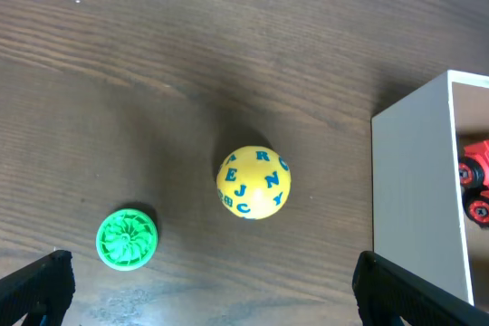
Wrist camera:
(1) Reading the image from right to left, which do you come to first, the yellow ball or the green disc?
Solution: The yellow ball
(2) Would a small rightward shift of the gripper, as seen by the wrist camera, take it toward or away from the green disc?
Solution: Away from
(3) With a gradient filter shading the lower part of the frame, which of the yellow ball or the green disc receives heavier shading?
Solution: The green disc
